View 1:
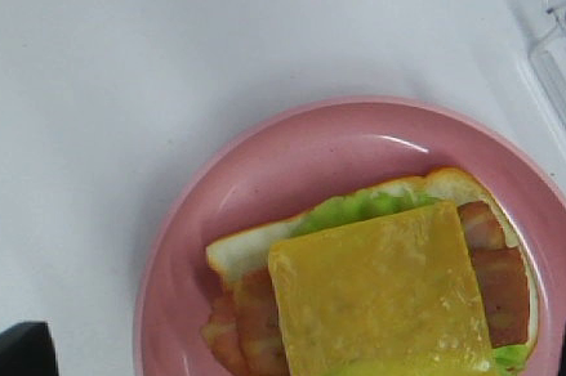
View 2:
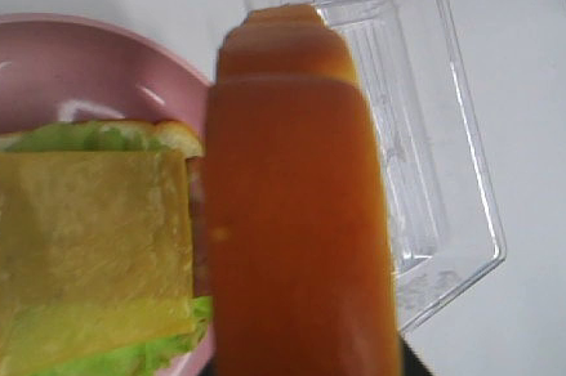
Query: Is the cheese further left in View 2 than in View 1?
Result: Yes.
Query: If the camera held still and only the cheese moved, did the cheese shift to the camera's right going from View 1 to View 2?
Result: No.
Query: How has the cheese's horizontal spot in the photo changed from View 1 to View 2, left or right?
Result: Left.
